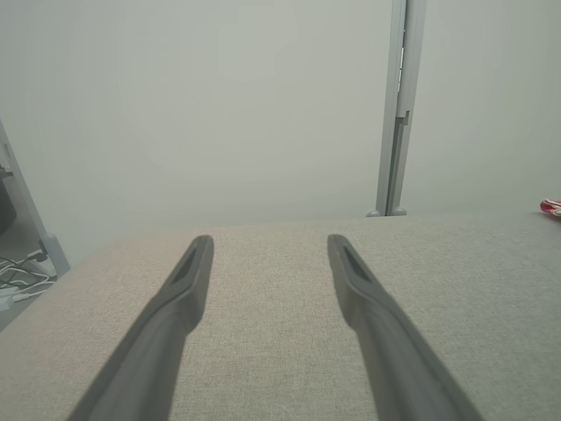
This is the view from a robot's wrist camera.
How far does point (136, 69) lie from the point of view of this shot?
Point (136, 69) lies at roughly 61.4 cm from the camera.
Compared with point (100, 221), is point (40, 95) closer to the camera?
yes
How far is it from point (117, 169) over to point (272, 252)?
The vector from point (117, 169) to point (272, 252) has a length of 53.7 cm.
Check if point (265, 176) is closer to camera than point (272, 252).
no
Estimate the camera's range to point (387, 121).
From the lens, point (387, 121) is about 69.6 cm away.
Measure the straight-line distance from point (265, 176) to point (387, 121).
Between point (265, 176) and point (387, 121), the distance is 32.7 cm.
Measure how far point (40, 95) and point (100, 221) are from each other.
Measured in 3D, the distance from point (40, 95) to point (100, 221) is 33.5 cm.
